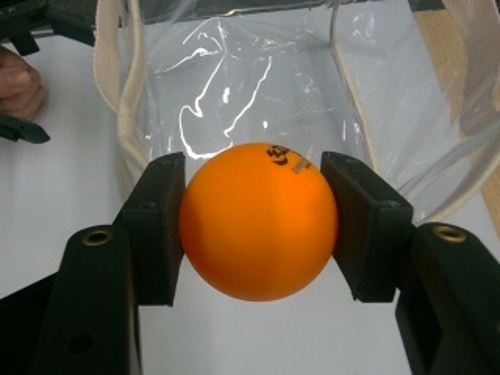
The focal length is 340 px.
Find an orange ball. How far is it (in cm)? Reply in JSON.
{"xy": [258, 213], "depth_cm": 8.4}
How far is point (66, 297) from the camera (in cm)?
5.7
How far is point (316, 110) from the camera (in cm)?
36.9
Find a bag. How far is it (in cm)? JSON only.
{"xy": [316, 77], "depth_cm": 38.2}
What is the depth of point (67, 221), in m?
0.335
